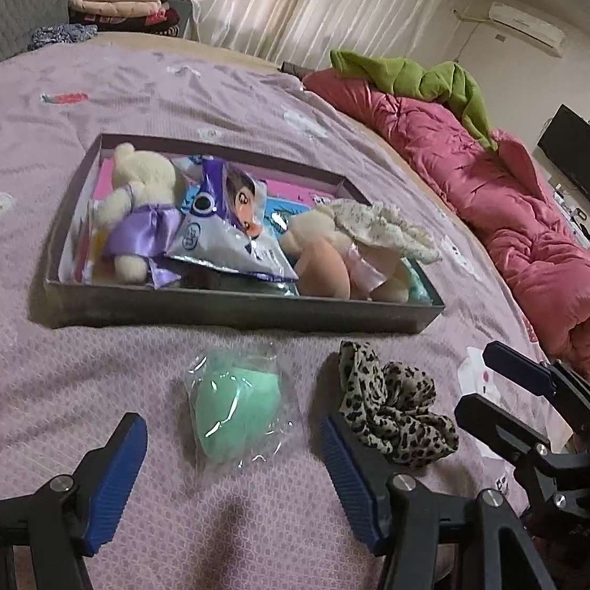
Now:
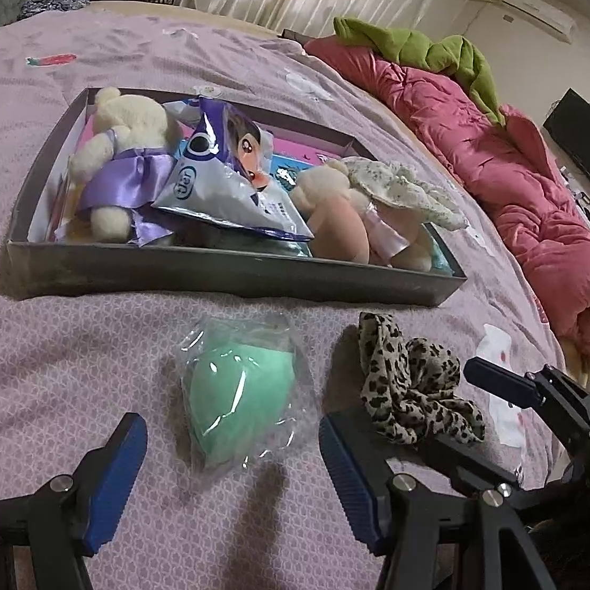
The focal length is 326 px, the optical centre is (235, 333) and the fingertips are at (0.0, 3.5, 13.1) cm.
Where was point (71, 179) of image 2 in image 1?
[94, 226]
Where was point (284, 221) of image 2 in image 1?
[273, 266]
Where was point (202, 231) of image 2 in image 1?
[205, 275]
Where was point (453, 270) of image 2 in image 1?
[432, 299]
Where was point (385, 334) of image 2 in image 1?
[361, 359]
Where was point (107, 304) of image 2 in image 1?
[128, 335]
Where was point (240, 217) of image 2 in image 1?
[236, 264]
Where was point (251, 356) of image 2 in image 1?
[245, 377]
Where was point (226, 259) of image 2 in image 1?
[225, 299]
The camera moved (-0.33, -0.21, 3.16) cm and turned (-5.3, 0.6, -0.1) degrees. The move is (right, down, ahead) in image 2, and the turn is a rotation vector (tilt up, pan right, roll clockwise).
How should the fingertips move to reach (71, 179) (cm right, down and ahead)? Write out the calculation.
In image 1: (94, 226)
Lens distortion: too large to triangulate
Depth ≈ 12.6 cm
Right of the camera ≈ -7.7 cm
Down from the camera ≈ -7.2 cm
Offset = (right, down, depth) - fingertips = (-7.7, -7.2, 12.6) - (0.0, 3.5, 13.1) = (-7.7, -10.7, -0.5) cm
Would the fingertips close on that exact spot? no
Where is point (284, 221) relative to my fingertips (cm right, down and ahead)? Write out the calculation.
In image 1: (273, 266)
Lens distortion: too large to triangulate
Depth ≈ 14.5 cm
Right of the camera ≈ 2.3 cm
Down from the camera ≈ -5.2 cm
Offset = (right, down, depth) - fingertips = (2.3, -5.2, 14.5) - (0.0, 3.5, 13.1) = (2.3, -8.7, 1.4) cm
Would the fingertips close on that exact spot? no
